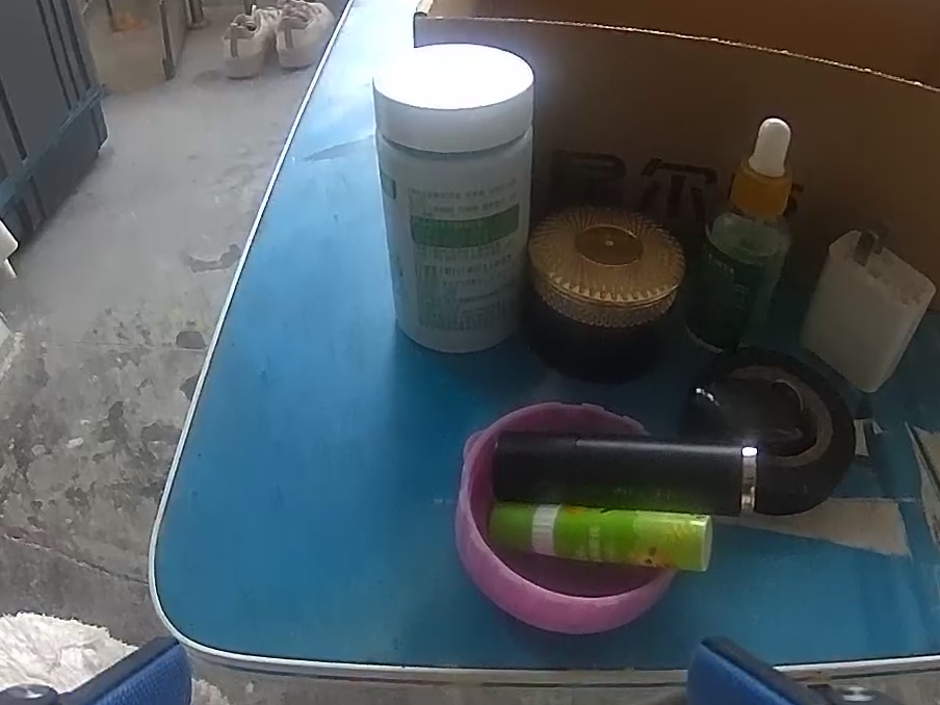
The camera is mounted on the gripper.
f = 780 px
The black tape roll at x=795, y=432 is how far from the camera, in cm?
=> About 25.1 centimetres from the camera.
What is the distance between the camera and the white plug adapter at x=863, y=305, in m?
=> Around 0.256 metres.
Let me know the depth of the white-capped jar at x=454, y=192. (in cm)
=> About 23.5 centimetres.
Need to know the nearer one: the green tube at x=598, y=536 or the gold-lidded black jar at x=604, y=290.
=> Closer: the green tube
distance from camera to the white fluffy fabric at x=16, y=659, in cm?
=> I'd say 24.0 centimetres.
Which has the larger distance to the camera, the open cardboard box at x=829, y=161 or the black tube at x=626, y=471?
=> The open cardboard box is further.
